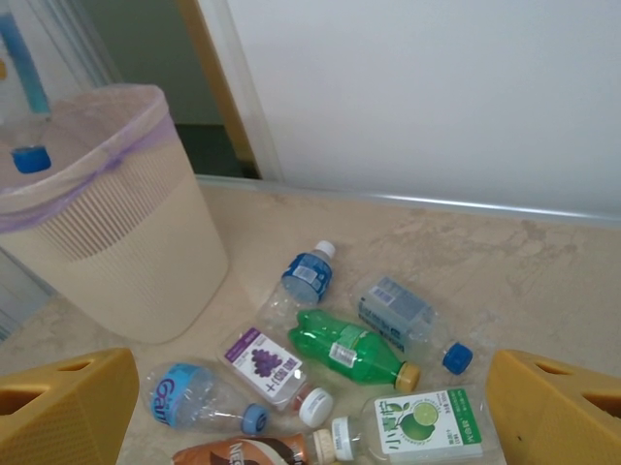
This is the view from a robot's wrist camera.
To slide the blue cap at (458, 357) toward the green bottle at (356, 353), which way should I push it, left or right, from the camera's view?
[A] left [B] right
[A] left
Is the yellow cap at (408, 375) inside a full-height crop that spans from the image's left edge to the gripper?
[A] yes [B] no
[B] no
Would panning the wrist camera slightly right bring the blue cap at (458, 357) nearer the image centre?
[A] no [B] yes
[B] yes
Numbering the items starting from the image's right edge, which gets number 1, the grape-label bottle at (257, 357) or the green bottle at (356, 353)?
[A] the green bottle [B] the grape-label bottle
[A] the green bottle
